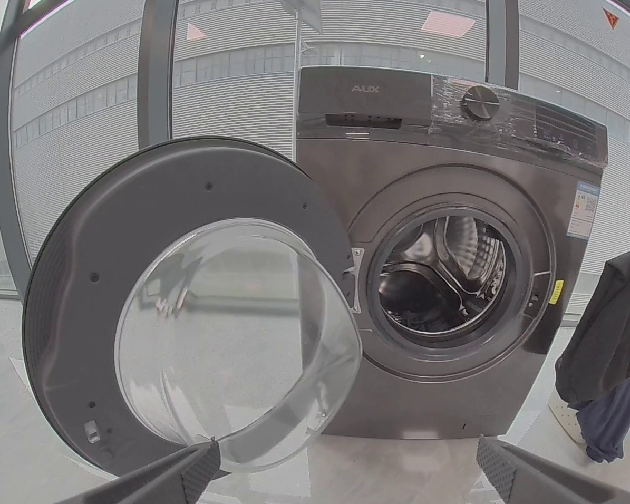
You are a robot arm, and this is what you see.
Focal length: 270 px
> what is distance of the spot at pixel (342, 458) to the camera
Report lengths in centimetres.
roughly 56.6 cm
